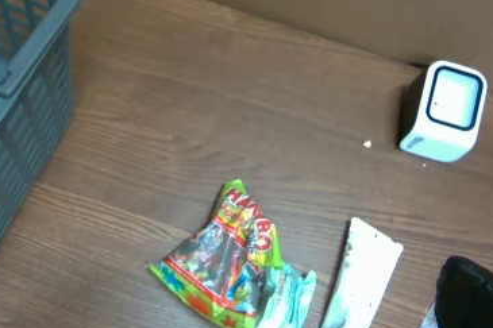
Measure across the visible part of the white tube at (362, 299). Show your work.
Actual span ≈ 5.8 cm
Edges: (334, 292), (378, 304)
Apparent span = √((378 − 334)² + (304 − 292)²) = 46 px
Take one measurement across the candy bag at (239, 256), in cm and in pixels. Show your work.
Actual span ≈ 13.6 cm
Edges: (193, 308), (270, 222)
Apparent span = √((270 − 193)² + (308 − 222)²) = 115 px
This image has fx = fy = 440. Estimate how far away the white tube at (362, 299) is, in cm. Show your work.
Distance = focal length × actual span / apparent span = 440 × 5.8 / 46 = 55.5 cm
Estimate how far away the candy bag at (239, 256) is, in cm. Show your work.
Distance = focal length × actual span / apparent span = 440 × 13.6 / 115 = 52.0 cm
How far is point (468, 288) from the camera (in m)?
0.079
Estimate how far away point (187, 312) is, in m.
0.528
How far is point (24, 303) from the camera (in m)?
0.511
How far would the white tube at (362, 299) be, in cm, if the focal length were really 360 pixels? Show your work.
Distance = focal length × actual span / apparent span = 360 × 5.8 / 46 = 45.4 cm
